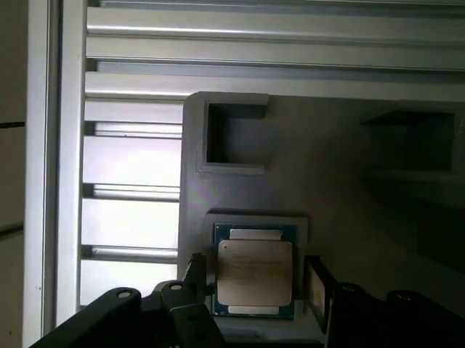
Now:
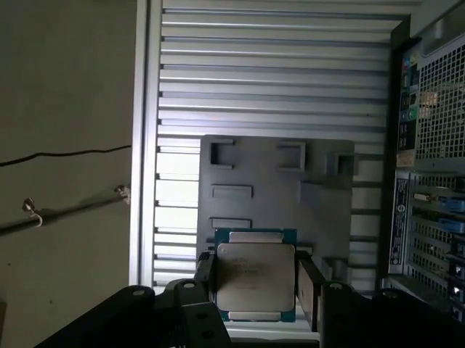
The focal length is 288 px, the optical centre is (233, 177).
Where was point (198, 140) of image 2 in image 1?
[177, 105]
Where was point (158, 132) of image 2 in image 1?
[87, 90]
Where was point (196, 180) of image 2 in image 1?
[175, 201]
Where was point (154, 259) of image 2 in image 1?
out of view
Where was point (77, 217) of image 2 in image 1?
hidden
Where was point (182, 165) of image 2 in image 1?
[141, 165]
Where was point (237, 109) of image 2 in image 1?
[271, 34]
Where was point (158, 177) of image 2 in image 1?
[89, 194]
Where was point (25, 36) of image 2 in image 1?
out of view
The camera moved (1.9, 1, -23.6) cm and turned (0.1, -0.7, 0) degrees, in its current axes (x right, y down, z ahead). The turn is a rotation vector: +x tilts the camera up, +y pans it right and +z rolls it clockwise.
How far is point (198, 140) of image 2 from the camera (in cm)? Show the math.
Match in image 1: (177, 105)
Lens distortion: small
With the camera's turn undone = (177, 105) rotated by (-0.1, 0.7, 0) degrees = (181, 106)
Disparity in y = 106 - 140 = -34 px
Pixels from centre = 106 - 177 = -71 px
Depth = (focal length * move down - pixels from centre * move ahead) / disparity = (288 * 1 - (-71) * (-23.6)) / (-34) = (288 - 1675.6) / (-34) = -1387.6 / (-34) = 40.8 cm
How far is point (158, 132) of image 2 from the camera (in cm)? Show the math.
Match in image 1: (87, 90)
Lens distortion: small
With the camera's turn undone = (87, 90) rotated by (-0.1, 0.7, 0) degrees = (91, 91)
Disparity in x = 91 - 158 = -67 px
Pixels from centre = 91 - 233 = -142 px
Depth = (focal length * move right - pixels from centre * move ahead) / disparity = (288 * 1.9 - (-142) * (-23.6)) / (-67) = (547.2 - 3351.2) / (-67) = -2804 / (-67) = 41.9 cm
